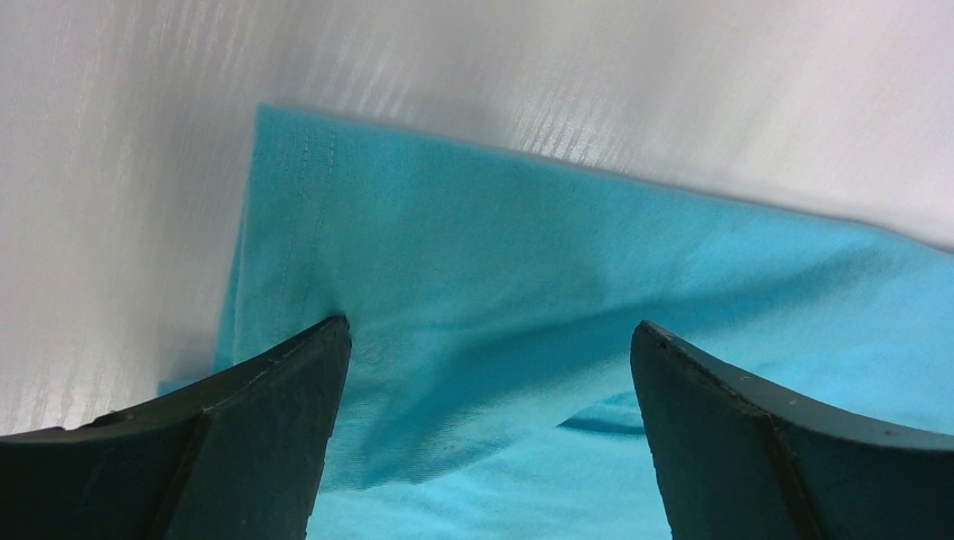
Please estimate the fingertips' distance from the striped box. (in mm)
This image doesn't seem to have a striped box in it.

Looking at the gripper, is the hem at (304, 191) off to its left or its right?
The answer is left.

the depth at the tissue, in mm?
This image doesn't seem to have a tissue in it.

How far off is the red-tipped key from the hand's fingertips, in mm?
I can't find the red-tipped key in this picture.

